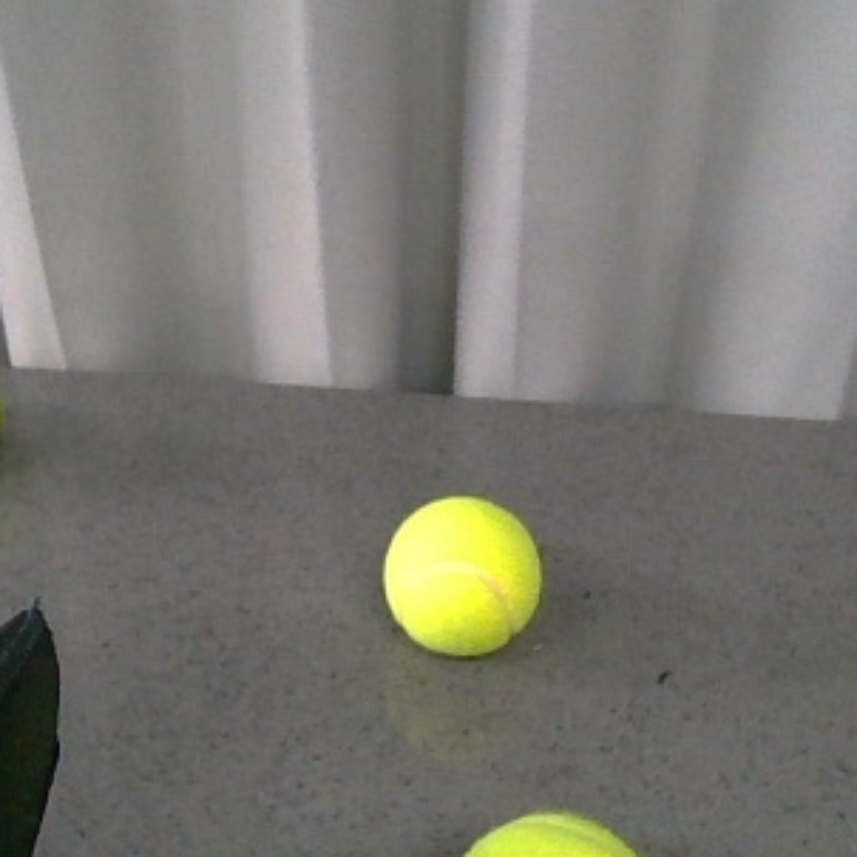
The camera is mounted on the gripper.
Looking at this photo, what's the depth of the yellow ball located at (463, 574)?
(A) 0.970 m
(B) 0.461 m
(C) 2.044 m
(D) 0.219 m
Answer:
B
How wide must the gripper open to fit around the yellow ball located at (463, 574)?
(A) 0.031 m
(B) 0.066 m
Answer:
B
